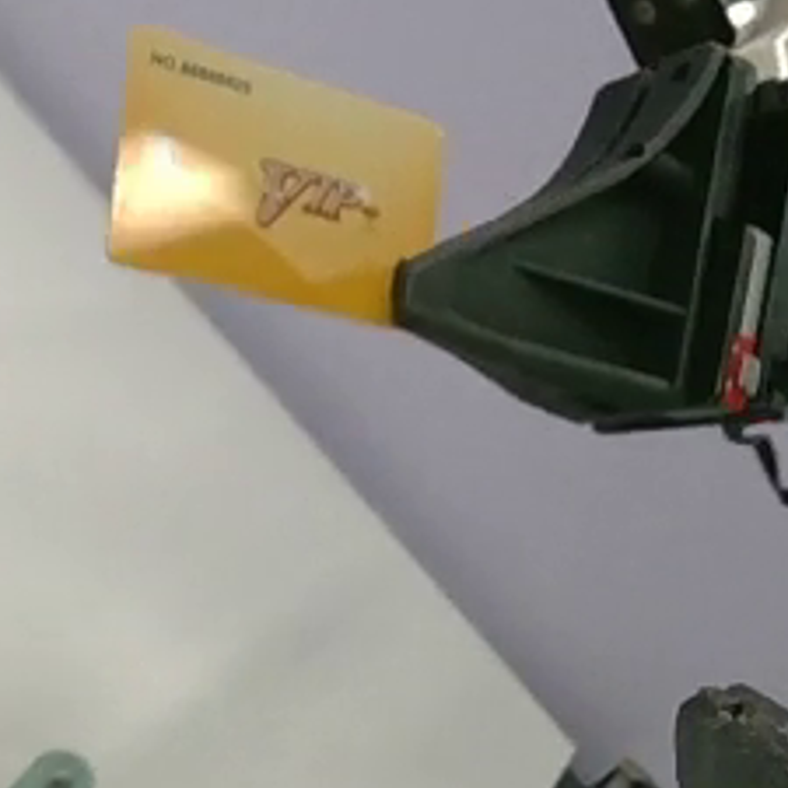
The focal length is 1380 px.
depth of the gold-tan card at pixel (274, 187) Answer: About 31.5 cm
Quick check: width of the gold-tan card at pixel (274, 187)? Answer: About 5.2 cm
